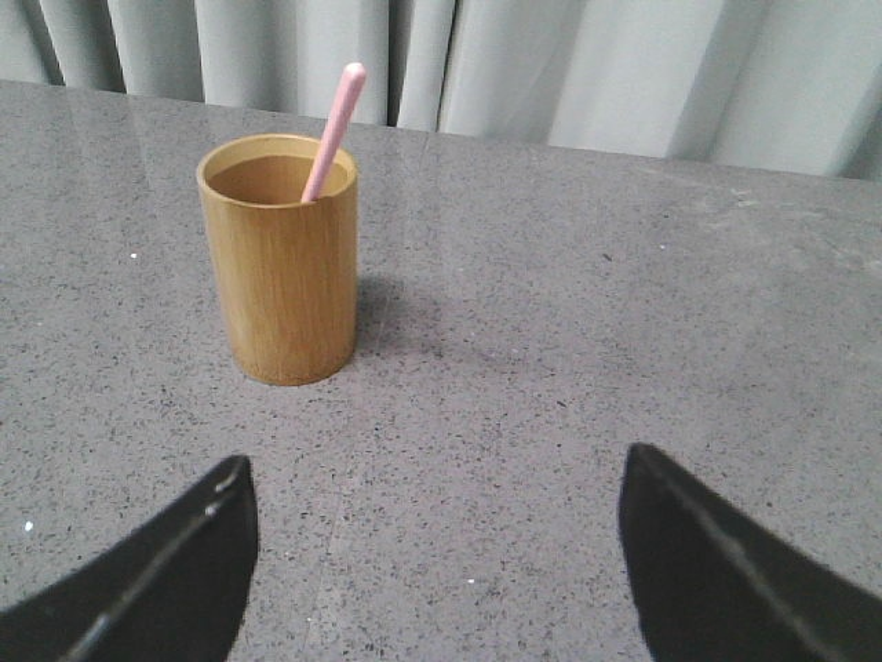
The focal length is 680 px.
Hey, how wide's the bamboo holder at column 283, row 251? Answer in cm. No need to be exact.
8 cm.
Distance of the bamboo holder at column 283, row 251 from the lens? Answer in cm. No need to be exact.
35 cm.
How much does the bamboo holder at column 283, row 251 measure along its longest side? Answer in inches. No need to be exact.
6 in.
